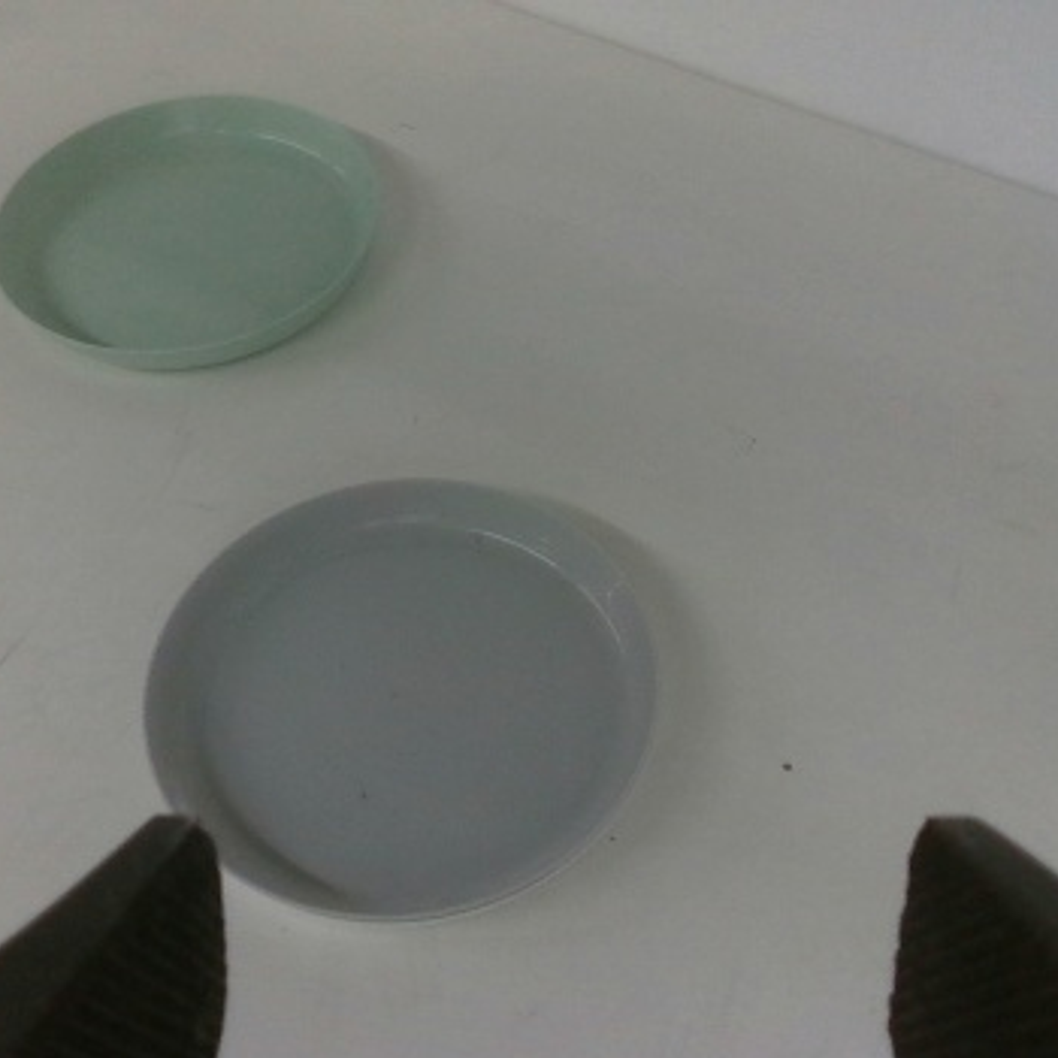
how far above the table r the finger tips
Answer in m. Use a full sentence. The tool tip's height over the table is 0.320 m.
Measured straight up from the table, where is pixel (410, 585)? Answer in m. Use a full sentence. Pixel (410, 585) is 0.000 m above the table.
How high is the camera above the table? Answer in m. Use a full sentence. The camera is 0.435 m above the table.
